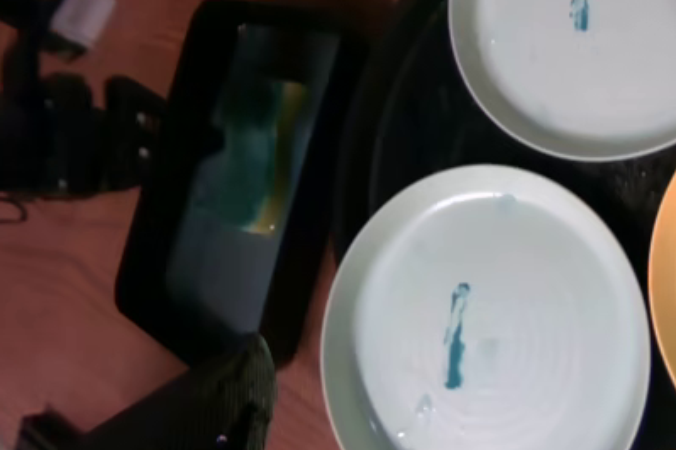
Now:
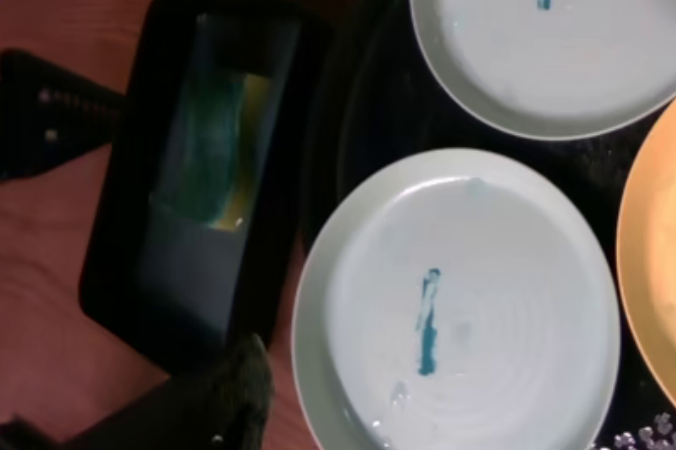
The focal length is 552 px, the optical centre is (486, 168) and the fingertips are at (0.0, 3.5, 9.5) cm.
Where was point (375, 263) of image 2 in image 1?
[405, 275]
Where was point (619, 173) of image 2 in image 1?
[652, 195]
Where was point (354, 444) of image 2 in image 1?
out of view
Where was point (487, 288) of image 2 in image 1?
[516, 305]
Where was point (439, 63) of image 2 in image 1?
[475, 79]
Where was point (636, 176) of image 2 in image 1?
[670, 199]
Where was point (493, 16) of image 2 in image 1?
[530, 35]
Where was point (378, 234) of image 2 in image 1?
[409, 247]
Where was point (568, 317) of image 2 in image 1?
[597, 338]
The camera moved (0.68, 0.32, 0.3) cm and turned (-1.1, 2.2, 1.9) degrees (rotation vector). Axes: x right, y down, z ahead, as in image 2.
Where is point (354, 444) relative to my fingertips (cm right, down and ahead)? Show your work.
Same point in image 1: out of view, so can't triangulate
Estimated depth ≈ 29.9 cm
Right of the camera ≈ -7.2 cm
Down from the camera ≈ 15.1 cm
Offset = (right, down, depth) - fingertips = (-7.2, 15.1, 29.9) - (0.0, 3.5, 9.5) = (-7.2, 11.6, 20.4) cm
Between the fingers? no
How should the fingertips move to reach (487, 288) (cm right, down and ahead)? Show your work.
Same point in image 1: (516, 305)
Lens distortion: small
Without the rotation = (516, 305) rotated by (1.1, -2.2, -1.9) degrees = (499, 293)
Parallax in x = 499 - 487 = 12 px
Pixels from centre = 499 - 486 = 13 px
Depth = (focal length · move right - pixels from centre · move ahead) / parallax = (552 · 0.68 - 13 · 0.3) / 12 = (375.36 - 3.9) / 12 = 371.46 / 12 = 31.0 cm
Right of the camera = (x - centre x) · depth / focal length = (487 - 486) · 31.0 / 552 = 0.1 cm
Down from the camera = (y - centre y) · depth / focal length = (288 - 168) · 31.0 / 552 = 6.7 cm
Offset = (right, down, depth) - fingertips = (0.1, 6.7, 31.0) - (0.0, 3.5, 9.5) = (0.1, 3.2, 21.5) cm
Between the fingers? no
